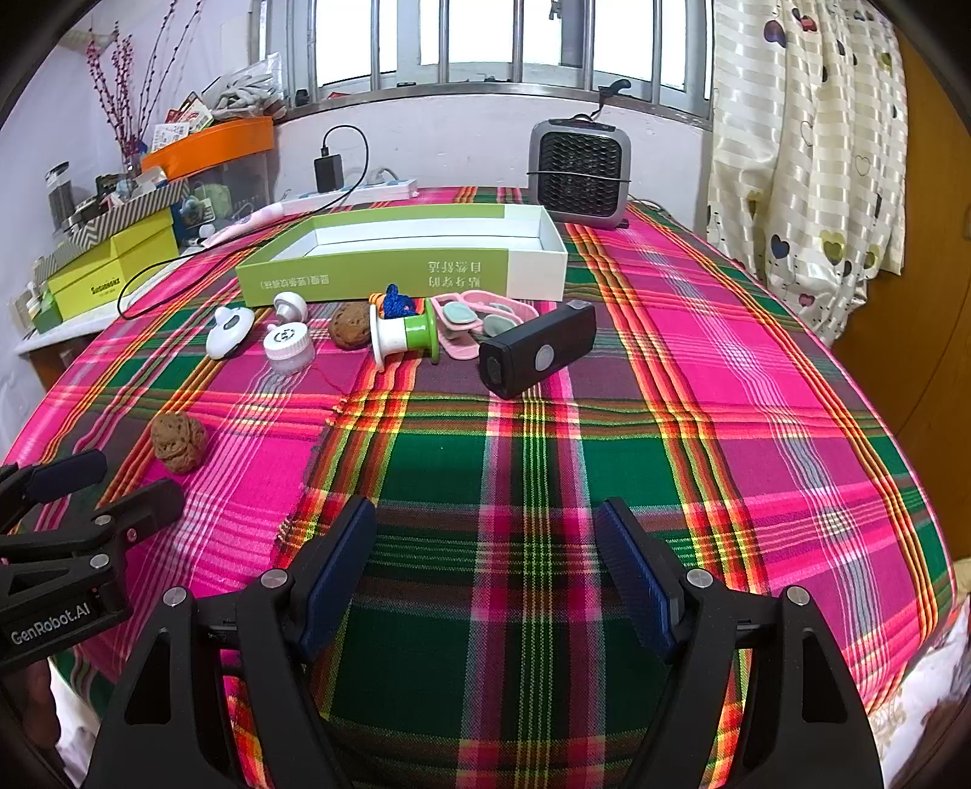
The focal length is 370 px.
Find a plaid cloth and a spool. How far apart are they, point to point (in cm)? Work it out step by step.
Plaid cloth: pixel (487, 656), depth ≈ 8.8 cm
Spool: pixel (412, 332), depth ≈ 17.3 cm
Difference in the image plane ≈ 11.0 cm
Depth difference = 17.3 − 8.8 = 8.5 cm
Total distance = √(difference in the image plane² + depth difference²) = √(11.0² + 8.5²) = 13.9 cm
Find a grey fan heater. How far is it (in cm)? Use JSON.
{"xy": [578, 157], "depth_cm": 33.8}
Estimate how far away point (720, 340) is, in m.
0.216
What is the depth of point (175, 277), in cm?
34.5
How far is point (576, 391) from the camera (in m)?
0.173
